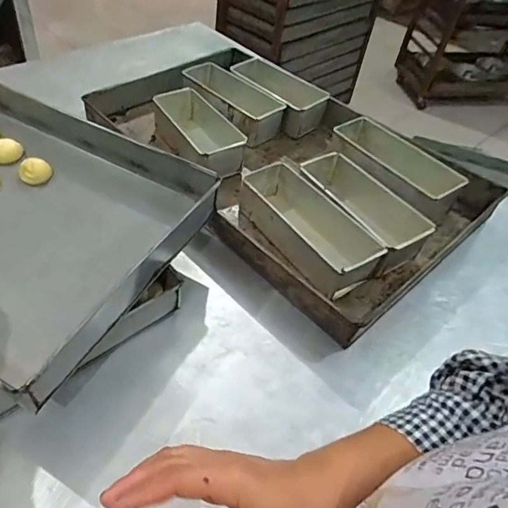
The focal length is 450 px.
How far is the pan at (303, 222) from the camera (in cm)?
68.1
